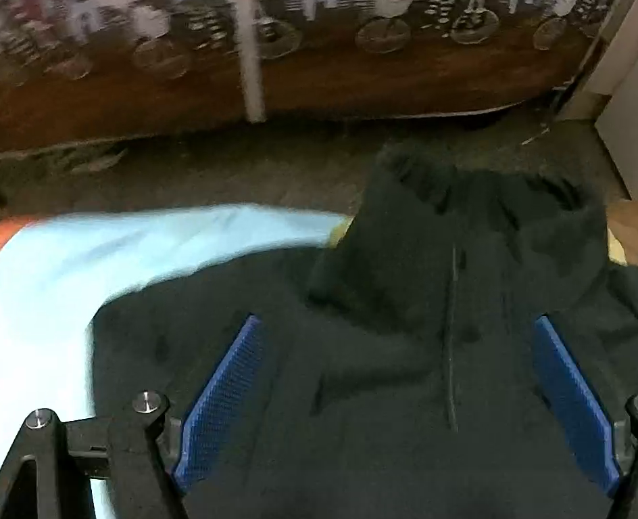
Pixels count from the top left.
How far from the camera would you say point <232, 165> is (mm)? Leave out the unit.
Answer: 959
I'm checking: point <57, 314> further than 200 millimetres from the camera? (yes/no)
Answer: yes
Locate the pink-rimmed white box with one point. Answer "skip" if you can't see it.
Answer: skip
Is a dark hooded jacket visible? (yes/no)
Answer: yes
